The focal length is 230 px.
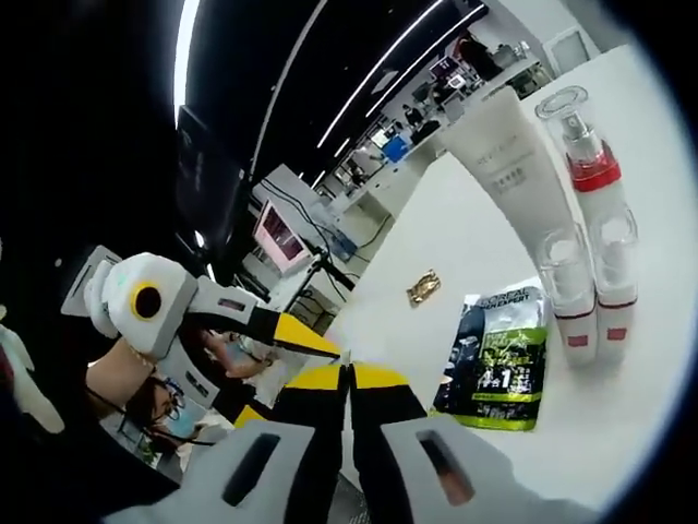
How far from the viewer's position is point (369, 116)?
5123 mm

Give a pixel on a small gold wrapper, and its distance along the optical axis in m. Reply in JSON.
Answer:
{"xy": [423, 287], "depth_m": 0.384}

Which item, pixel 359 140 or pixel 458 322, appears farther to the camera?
pixel 359 140

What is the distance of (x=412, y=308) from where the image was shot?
369mm

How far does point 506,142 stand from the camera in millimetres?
93

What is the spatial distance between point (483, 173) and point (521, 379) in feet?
0.551

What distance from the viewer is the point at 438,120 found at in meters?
2.043

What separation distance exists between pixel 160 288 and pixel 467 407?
0.272 meters

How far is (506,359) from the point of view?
0.162 metres

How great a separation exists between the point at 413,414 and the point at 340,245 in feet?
13.245

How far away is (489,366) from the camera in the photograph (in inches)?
6.83

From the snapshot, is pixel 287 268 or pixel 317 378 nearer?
pixel 317 378

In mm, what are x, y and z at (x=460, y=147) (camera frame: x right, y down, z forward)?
(69, -69, 115)

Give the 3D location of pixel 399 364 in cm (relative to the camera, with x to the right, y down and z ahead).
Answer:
(7.4, 14.1, 29.2)

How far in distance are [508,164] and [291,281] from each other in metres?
0.771

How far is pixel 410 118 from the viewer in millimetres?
4398

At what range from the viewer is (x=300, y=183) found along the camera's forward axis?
4584mm

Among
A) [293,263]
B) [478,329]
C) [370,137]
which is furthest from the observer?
[370,137]
